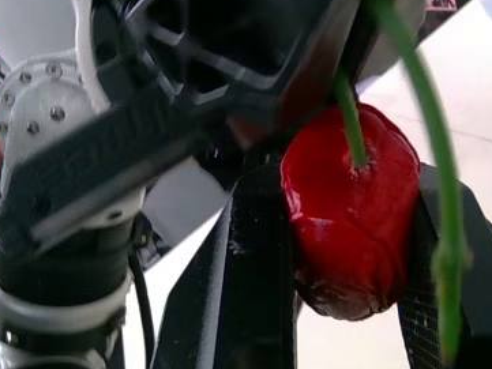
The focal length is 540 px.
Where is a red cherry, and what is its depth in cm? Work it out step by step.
Location: (350, 211)
Endpoints: (289, 211), (413, 211)
Size in pixels = 413 - 289 = 124 px
True size ≈ 1.6 cm
Depth = focal length · true size / size in pixels = 540 · 1.6 / 124 = 7.0 cm
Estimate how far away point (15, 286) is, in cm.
22.1
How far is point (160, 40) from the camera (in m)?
0.091
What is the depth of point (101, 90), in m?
0.128
